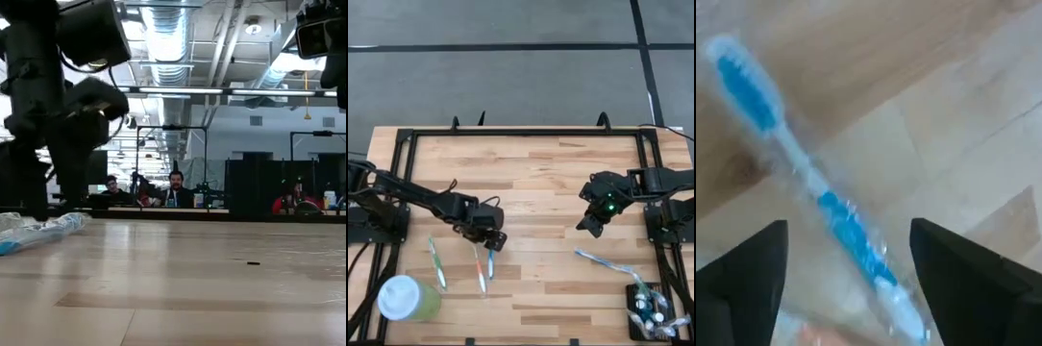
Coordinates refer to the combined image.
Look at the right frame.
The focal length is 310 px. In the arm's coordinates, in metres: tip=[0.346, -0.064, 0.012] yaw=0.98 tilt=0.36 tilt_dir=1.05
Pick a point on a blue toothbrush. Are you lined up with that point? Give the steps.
Blue toothbrush: pixel (846, 228)
Where the gripper would land: (831, 206)
Error right in the picture ≈ 0.007 m
Error up in the picture ≈ -0.011 m
Picture right, in the arm's axes = (cos(yaw), sin(yaw)) = (cos(0.98), sin(0.98)) = (0.557, 0.830)
Picture up, in the arm's axes = (-sin(yaw), cos(yaw)) = (-0.830, 0.557)
Move = error right · picture right + error up · picture up = 0.007 · (0.557, 0.830) + (-0.011) · (-0.830, 0.557) = (0.013, 0.000) m
Goal = tip + move = (0.346, -0.064) + (0.013, 0.000) = (0.359, -0.064) m
Length of the move = √(0.013² + 0.000²) = 0.013 m
Lined up (within 0.02 m)? 0.013 < 0.02, so yes
